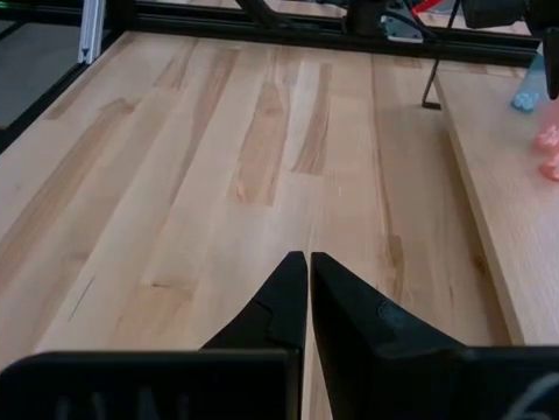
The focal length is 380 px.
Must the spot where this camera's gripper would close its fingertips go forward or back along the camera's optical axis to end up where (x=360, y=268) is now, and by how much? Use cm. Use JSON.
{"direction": "forward", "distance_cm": 18.7}

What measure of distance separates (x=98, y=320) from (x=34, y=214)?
12.8cm

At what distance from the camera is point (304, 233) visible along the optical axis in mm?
319

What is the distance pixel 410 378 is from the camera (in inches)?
1.79

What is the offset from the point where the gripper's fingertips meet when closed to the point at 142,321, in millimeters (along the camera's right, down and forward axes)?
(-103, 57, 149)

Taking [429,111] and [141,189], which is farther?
[429,111]

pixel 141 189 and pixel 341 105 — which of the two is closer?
pixel 141 189

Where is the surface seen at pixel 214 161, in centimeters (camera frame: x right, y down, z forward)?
(-6.4, -4.8, 38.1)

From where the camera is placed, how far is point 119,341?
0.811 ft

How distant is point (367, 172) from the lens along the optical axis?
37.7cm

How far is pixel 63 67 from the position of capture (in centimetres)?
50.4

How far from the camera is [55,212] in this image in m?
0.32

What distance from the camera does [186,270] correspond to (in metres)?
0.29

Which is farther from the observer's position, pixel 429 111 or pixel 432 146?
pixel 429 111

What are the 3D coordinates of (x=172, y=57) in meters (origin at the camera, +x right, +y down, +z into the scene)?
(-0.150, -0.214, 0.535)

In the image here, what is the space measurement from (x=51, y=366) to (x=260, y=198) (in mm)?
311

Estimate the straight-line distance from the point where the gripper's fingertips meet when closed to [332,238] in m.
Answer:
0.21

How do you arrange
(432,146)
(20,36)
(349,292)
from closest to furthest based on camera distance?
(349,292), (432,146), (20,36)

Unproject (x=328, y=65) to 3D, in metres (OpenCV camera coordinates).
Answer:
(0.069, -0.200, 0.532)

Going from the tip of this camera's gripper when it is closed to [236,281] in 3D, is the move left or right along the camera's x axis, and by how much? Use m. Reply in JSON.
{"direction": "left", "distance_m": 0.041}

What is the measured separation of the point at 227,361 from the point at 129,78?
52.5 centimetres

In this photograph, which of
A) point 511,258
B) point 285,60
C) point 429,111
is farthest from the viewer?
point 285,60

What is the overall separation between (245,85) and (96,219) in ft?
0.85

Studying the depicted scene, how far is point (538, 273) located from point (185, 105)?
383mm

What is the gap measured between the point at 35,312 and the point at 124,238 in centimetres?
8.0

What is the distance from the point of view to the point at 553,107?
0.31m

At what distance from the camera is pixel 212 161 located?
1.249 ft
